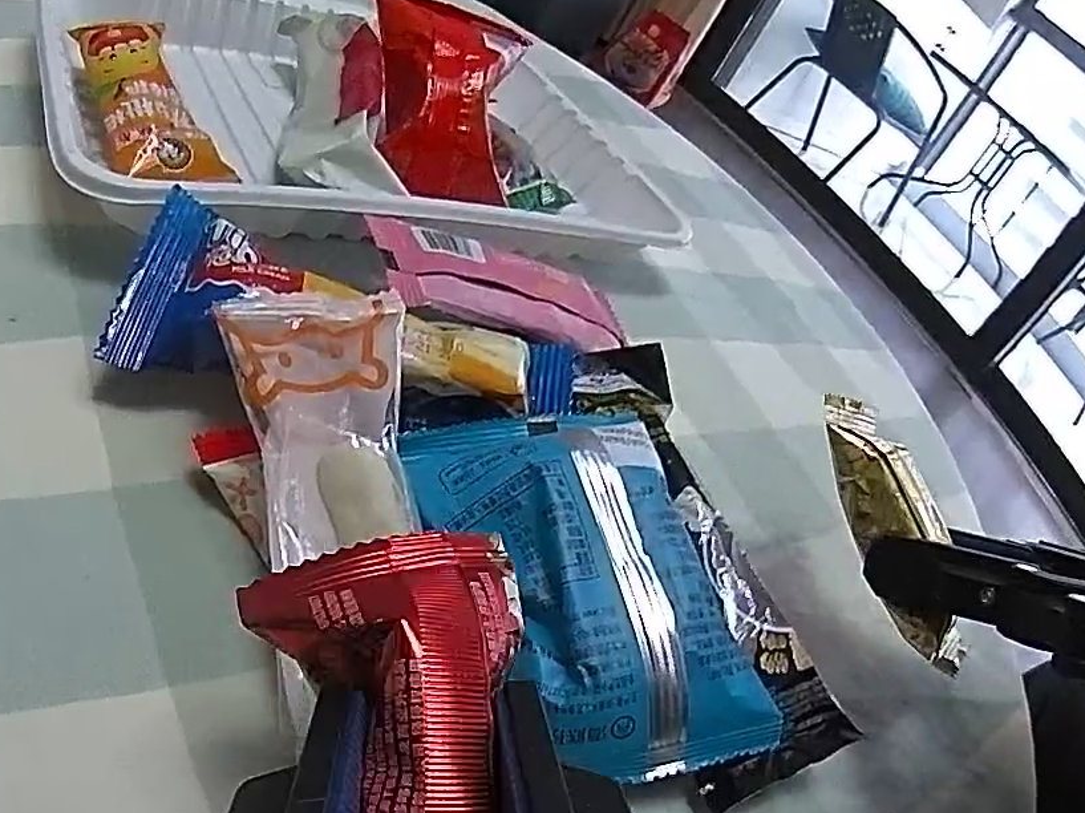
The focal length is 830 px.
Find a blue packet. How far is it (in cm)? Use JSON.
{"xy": [584, 579], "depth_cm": 19.6}
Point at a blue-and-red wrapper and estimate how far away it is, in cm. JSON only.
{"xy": [185, 287], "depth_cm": 21.9}
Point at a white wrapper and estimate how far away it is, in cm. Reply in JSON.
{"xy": [318, 114], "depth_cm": 29.6}
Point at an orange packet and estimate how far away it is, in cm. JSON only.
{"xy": [138, 108], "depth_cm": 27.6}
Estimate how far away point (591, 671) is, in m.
0.187
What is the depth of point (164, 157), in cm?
27.3
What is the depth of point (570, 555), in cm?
19.9
